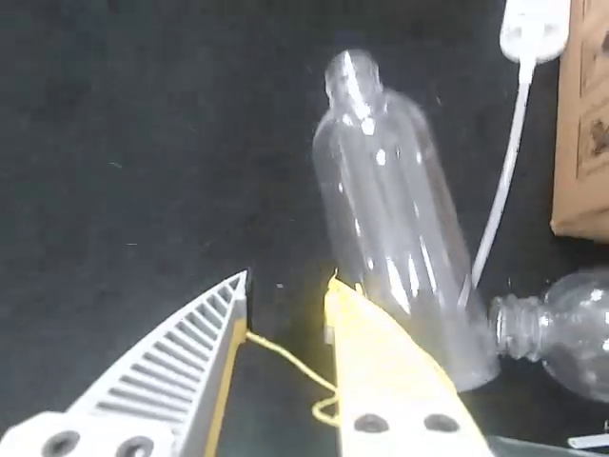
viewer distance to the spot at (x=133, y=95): 18.1 centimeters
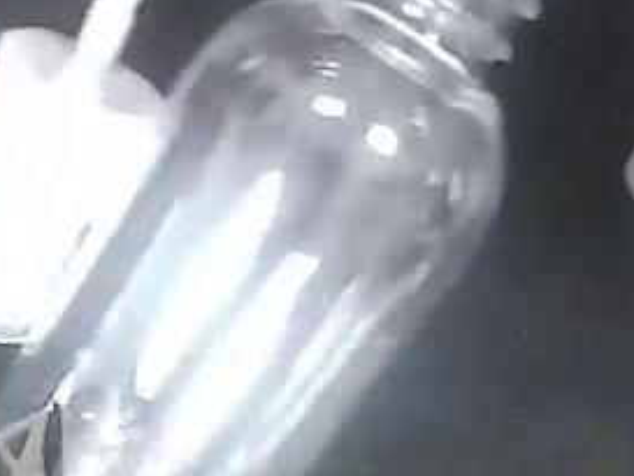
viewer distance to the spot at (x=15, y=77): 15.2 centimeters
